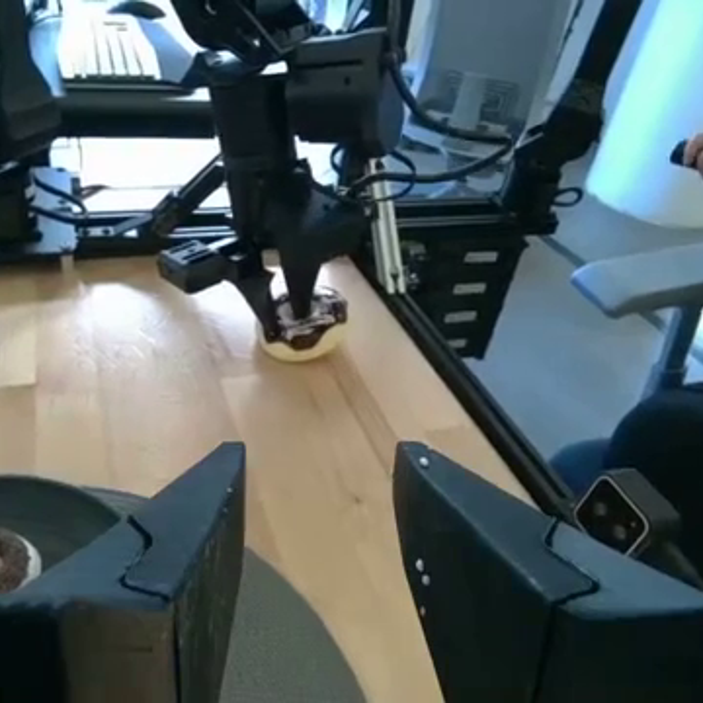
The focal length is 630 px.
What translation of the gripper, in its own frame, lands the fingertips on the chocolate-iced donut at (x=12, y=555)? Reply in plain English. The TCP reaches the chocolate-iced donut at (x=12, y=555) after a tool-frame translation of 14.8 cm to the left, 16.1 cm down and 18.6 cm forward.
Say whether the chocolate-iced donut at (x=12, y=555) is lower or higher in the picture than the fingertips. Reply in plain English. The chocolate-iced donut at (x=12, y=555) is lower in the picture.
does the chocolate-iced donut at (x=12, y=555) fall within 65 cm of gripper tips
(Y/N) Y
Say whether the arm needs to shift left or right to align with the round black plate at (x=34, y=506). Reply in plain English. Measured against the claw, the round black plate at (x=34, y=506) lies left.
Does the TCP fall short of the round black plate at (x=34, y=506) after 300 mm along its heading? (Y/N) N
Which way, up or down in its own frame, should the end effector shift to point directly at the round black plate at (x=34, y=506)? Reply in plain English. In the gripper's own frame, pointing straight at the round black plate at (x=34, y=506) requires the gripper to move down.
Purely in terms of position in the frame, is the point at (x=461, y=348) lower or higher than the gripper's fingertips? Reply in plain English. In the frame, the point at (x=461, y=348) appears higher than the gripper's fingertips.
